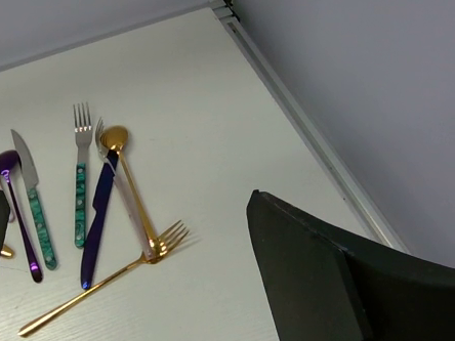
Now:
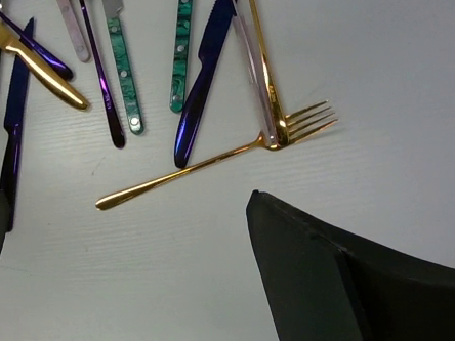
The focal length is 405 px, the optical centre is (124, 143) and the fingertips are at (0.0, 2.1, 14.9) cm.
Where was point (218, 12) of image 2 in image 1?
[104, 176]
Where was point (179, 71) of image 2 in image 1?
[80, 217]
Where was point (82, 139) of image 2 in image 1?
[7, 281]
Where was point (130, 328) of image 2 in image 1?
out of view
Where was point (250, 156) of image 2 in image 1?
[137, 271]
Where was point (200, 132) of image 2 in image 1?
[98, 259]
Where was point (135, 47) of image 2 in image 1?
[48, 208]
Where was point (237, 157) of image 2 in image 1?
[128, 273]
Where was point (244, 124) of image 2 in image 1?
[130, 248]
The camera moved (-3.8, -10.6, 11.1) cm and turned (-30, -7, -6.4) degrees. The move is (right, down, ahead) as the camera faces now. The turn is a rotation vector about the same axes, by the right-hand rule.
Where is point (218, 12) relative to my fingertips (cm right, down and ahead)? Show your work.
In image 1: (104, 176)
Lens distortion: small
Corrected for the turn = (104, 176) rotated by (30, 7, 6.4) degrees = (164, -49)
Disparity in y = -49 − 12 = -61 px
Pixels from centre = -49 − 143 = -192 px
Depth = (focal length × move down − pixels from centre × move ahead) / disparity = (405 × (-10.6) − (-192) × 11.1) / (-61) = (-4293 − (-2131.2)) / (-61) = -2161.8 / (-61) = 35.4 cm
Right of the camera = (x − centre x) × depth / focal length = (218 − 124) × 35.4 / 405 = 8.2 cm
Down from the camera = (y − centre y) × depth / focal length = (12 − 143) × 35.4 / 405 = -11.5 cm
Offset = (right, down, depth) − fingertips = (8.2, -11.5, 35.4) − (0.0, 2.1, 14.9) = (8.2, -13.6, 20.5) cm
Between the fingers? no
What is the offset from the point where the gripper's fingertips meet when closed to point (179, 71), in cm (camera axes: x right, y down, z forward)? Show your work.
In image 1: (80, 217)
Lens distortion: small
Corrected for the turn = (80, 217) rotated by (30, 7, 6.4) degrees = (134, -4)
Disparity in y = -4 − 71 = -75 px
Pixels from centre = -4 − 143 = -147 px
Depth = (focal length × move down − pixels from centre × move ahead) / disparity = (405 × (-10.6) − (-147) × 11.1) / (-75) = (-4293 − (-1631.7)) / (-75) = -2661.3 / (-75) = 35.5 cm
Right of the camera = (x − centre x) × depth / focal length = (179 − 124) × 35.5 / 405 = 4.8 cm
Down from the camera = (y − centre y) × depth / focal length = (71 − 143) × 35.5 / 405 = -6.3 cm
Offset = (right, down, depth) − fingertips = (4.8, -6.3, 35.5) − (0.0, 2.1, 14.9) = (4.8, -8.4, 20.6) cm
Between the fingers? no
